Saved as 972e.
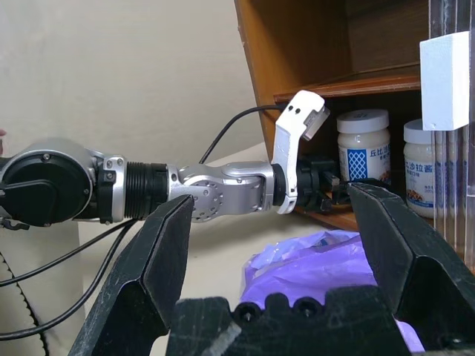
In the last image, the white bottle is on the right.
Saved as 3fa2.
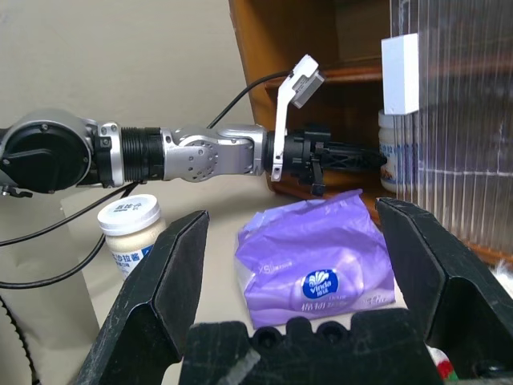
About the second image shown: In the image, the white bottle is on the left.
